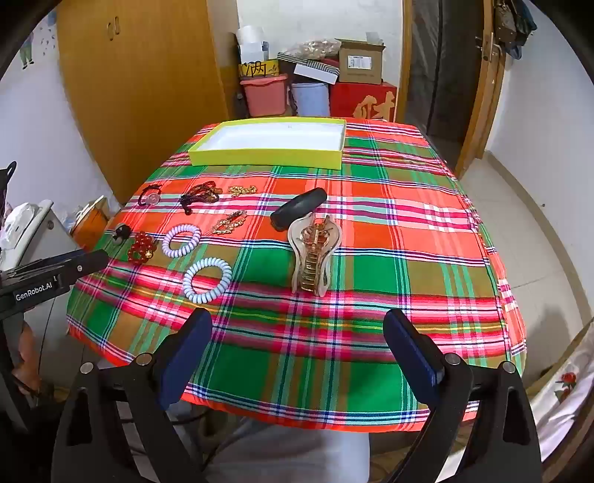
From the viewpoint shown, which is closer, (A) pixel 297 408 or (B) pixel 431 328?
(A) pixel 297 408

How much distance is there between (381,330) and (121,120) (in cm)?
118.7

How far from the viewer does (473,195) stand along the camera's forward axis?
3.597 ft

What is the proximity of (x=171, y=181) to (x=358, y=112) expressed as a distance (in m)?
1.140

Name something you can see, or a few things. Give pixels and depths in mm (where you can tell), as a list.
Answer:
- wooden wardrobe [149, 82]: 582 mm
- plaid-covered table [390, 230]: 250 mm
- dark doorway [442, 67]

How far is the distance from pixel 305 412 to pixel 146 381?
129 millimetres

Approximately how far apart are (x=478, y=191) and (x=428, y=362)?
63.98 inches

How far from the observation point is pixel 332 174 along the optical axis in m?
0.328

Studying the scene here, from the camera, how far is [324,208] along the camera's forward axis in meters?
0.280

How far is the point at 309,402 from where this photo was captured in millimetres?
145

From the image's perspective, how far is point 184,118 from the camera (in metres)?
0.751

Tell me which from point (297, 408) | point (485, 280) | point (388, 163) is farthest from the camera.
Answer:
point (388, 163)

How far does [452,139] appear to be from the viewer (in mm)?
1528

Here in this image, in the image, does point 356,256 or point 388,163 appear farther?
point 388,163

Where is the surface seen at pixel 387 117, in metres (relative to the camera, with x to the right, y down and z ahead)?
(0.547, -0.778, 1.108)

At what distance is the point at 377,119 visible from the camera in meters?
1.122

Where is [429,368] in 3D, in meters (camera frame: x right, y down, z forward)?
(0.048, 0.042, 0.063)

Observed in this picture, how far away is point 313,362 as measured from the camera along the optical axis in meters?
0.166
